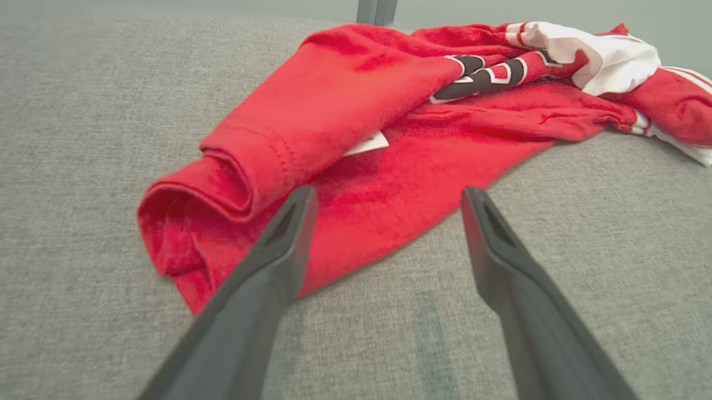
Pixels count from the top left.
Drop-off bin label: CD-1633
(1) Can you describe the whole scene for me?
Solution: A red garment with white trim and dark, white-edged lettering lies loosely bunched across a grey woven surface. Two dark gripper fingers reach in from the bottom of the view, and a plain pale grey-green area is visible behind the surface.
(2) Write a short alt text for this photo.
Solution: A crumpled piece of clothing lies on a fabric-covered surface, with two gripper fingers in the foreground.
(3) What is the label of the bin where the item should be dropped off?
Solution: The drop-off bin is labelled CD-1633.
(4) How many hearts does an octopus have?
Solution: Three hearts
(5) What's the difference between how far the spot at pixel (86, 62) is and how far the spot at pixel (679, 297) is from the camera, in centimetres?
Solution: about 4.6cm
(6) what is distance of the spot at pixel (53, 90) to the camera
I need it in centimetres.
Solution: about 17.4cm
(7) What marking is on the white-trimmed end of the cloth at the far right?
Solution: Red and white stripes
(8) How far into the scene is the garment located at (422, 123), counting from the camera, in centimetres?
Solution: about 17.6cm
